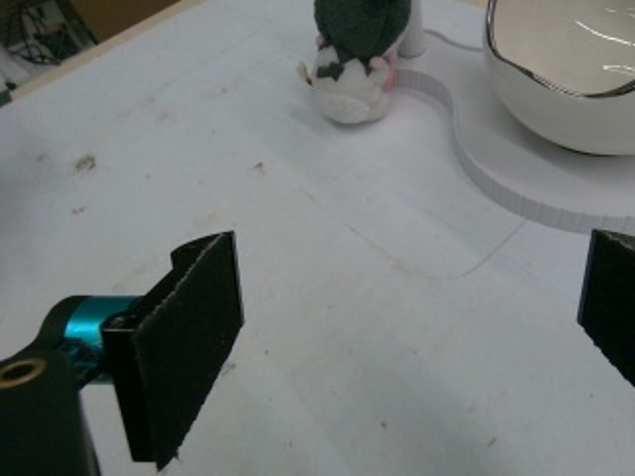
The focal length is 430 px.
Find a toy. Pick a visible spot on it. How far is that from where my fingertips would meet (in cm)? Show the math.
Where the fingertips would meet: pixel (398, 262), depth: about 11.2 cm
Toy: pixel (358, 50), depth: about 26.6 cm
Forward = object depth - fingertip depth = 26.6 - 11.2 = 15.4 cm
Right of the fingertips: about -1.3 cm
Down from the fingertips: about -12.2 cm
Distance = sqrt(forward^2 + right^2 + down^2) = sqrt(15.4^2 + (-1.3)^2 + (-12.2)^2) = 19.7 cm
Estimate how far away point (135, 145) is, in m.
0.346
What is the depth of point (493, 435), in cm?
17.2
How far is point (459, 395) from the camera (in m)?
0.184
